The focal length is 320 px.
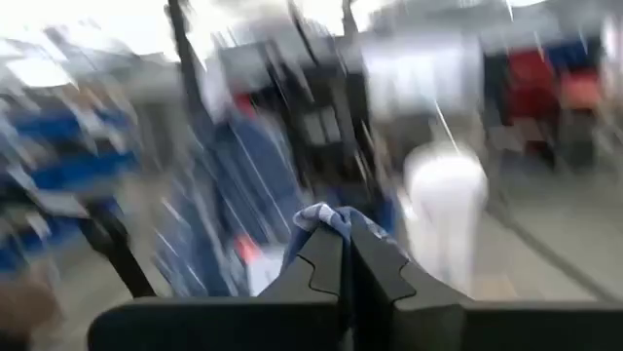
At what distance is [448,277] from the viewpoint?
2.123 meters

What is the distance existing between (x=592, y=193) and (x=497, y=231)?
1.327 metres

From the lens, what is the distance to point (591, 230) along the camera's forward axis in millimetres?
2539

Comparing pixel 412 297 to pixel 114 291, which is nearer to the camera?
pixel 412 297

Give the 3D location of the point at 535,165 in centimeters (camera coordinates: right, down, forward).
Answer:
(253.2, -14.2, 355.9)

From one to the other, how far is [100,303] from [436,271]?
8.859 feet

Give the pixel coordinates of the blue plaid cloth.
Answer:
(319, 219)

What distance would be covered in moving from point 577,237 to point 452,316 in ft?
10.616

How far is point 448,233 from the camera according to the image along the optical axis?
6.539 ft

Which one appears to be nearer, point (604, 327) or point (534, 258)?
point (604, 327)

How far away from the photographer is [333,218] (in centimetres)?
9.6

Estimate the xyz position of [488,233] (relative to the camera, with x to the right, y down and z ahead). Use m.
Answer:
(1.547, 0.494, 2.777)

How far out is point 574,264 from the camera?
2153mm

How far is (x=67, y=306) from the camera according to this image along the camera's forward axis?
2.651 metres

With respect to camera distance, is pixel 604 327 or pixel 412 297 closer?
pixel 604 327

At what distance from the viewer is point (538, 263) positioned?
87.90 inches

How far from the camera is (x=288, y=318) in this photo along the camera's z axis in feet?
0.115

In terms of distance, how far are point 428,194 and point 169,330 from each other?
1.984 metres
